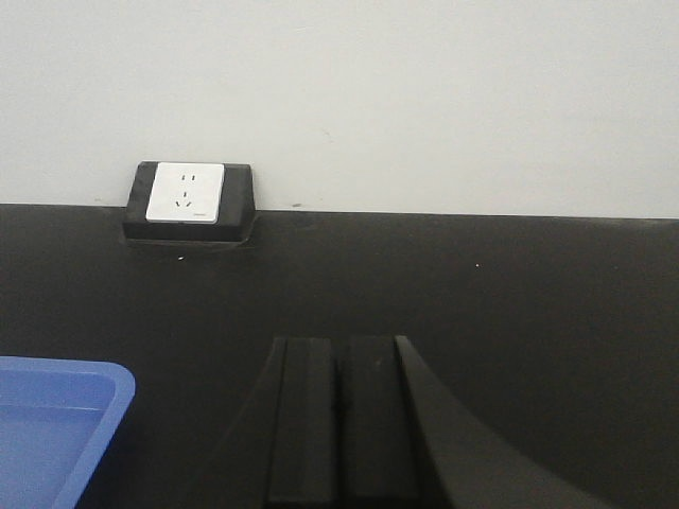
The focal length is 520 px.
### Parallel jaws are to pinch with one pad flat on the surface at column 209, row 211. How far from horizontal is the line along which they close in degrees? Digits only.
59

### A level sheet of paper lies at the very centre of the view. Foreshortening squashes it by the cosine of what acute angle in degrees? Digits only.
58

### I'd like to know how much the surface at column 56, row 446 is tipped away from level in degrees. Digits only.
1

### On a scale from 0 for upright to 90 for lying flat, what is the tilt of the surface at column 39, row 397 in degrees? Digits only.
22

